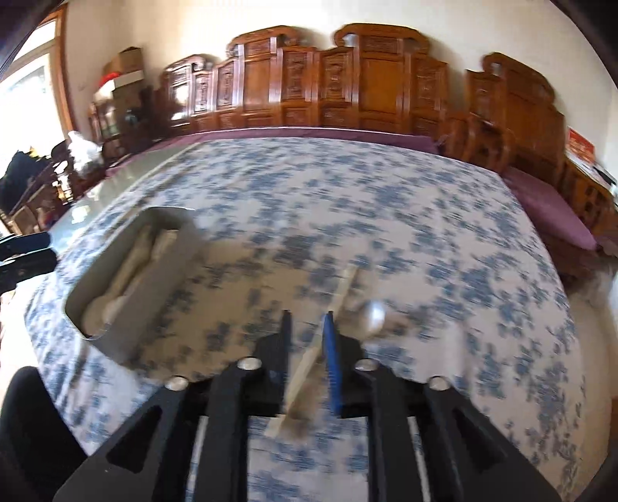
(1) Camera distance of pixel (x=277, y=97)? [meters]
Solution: About 1.128 meters from the camera.
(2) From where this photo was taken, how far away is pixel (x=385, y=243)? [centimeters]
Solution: Maybe 29.2 centimeters.
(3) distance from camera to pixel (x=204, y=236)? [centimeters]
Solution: Depth: 32.2 centimeters.
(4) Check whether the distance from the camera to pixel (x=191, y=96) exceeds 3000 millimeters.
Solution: no
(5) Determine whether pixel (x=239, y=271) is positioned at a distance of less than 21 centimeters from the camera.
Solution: no
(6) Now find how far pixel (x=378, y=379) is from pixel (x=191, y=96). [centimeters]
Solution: 191.9 centimeters
